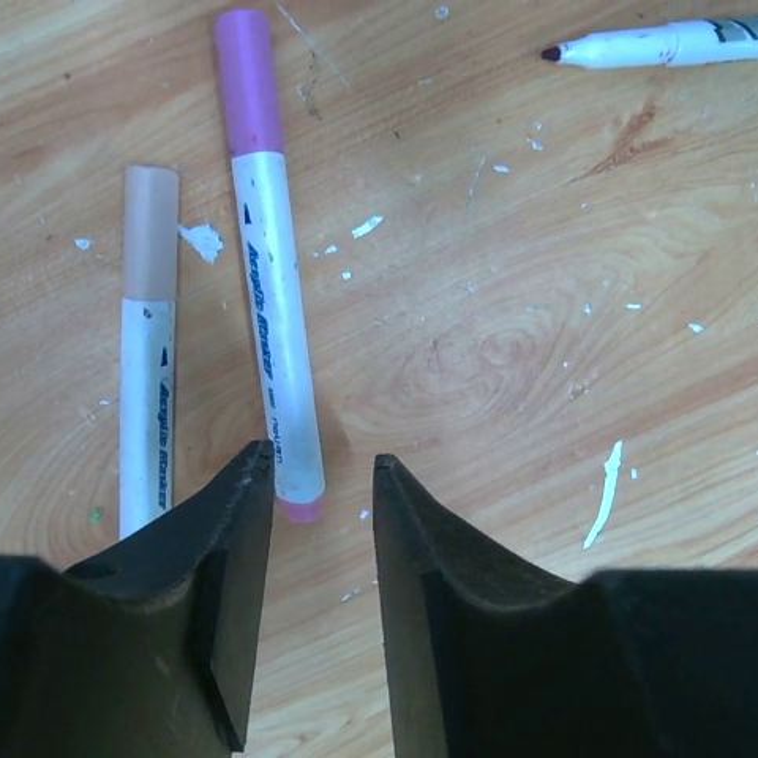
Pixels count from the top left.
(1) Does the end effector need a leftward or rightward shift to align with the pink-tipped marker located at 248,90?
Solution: left
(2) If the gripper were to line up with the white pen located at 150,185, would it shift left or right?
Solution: left
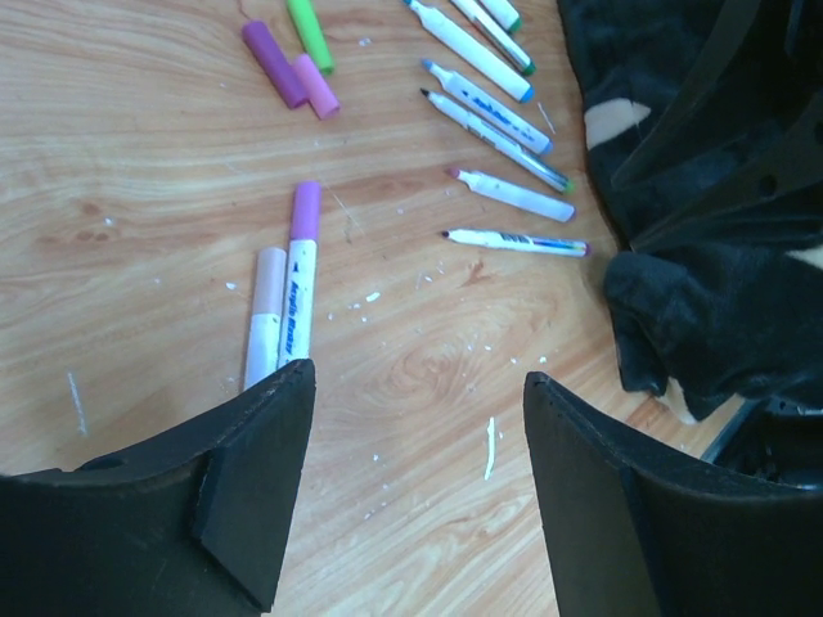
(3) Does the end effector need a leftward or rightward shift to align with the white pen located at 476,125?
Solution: right
